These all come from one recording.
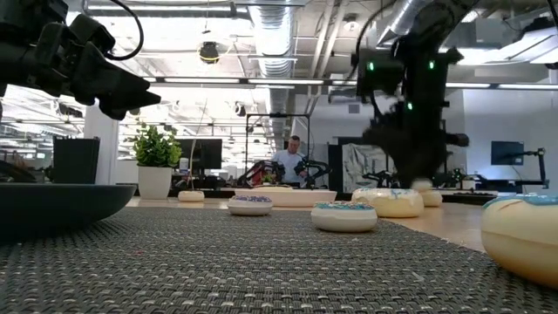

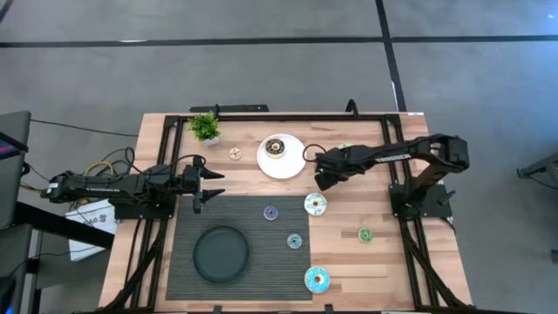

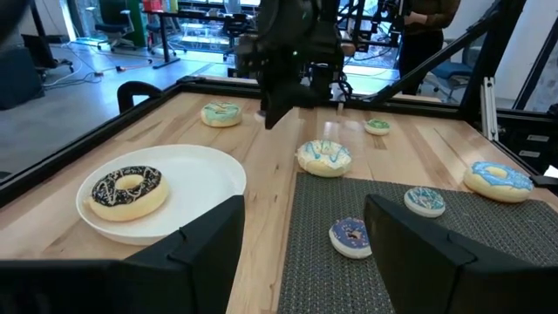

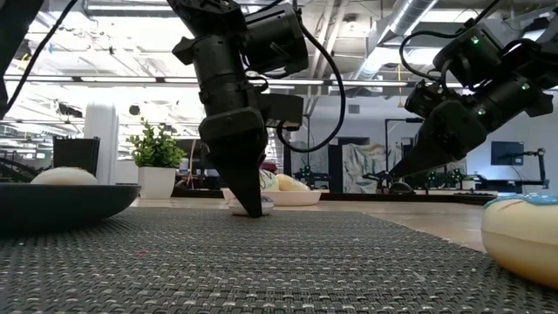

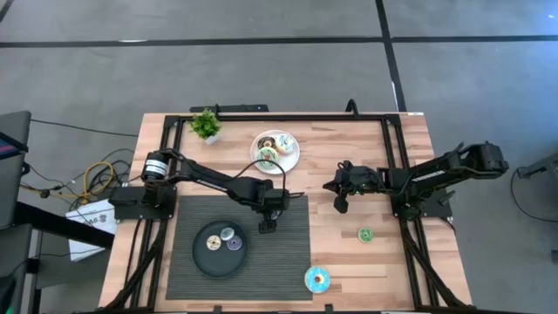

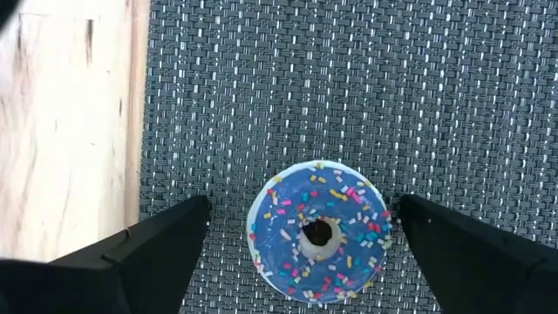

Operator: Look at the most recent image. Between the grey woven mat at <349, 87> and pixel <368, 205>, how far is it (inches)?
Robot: 1.6 inches.
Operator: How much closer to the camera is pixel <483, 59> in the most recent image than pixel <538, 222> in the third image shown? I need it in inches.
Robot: 10.2 inches.
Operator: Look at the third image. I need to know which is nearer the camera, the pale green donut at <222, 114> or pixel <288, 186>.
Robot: Pixel <288, 186>.
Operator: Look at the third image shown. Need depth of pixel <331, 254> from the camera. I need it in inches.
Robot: 11.5 inches.
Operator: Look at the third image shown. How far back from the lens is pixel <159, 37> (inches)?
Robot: 173.9 inches.
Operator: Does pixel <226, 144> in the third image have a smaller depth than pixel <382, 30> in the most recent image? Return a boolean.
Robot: False
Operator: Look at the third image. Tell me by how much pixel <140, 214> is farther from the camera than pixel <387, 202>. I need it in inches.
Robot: 8.3 inches.
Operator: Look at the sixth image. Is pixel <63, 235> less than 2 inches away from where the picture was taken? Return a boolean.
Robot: False
